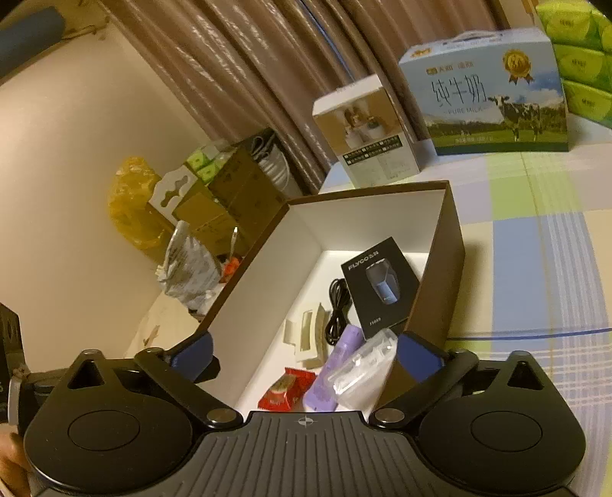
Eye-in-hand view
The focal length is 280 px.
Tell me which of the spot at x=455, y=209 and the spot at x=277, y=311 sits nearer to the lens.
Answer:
The spot at x=455, y=209 is the nearer one.
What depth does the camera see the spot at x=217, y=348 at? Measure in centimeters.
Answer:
Maybe 34.5 centimetres.
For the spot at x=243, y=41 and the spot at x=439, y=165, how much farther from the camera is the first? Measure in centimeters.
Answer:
63.3 centimetres farther.
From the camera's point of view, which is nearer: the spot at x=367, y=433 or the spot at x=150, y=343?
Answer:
It looks like the spot at x=367, y=433 is nearer.
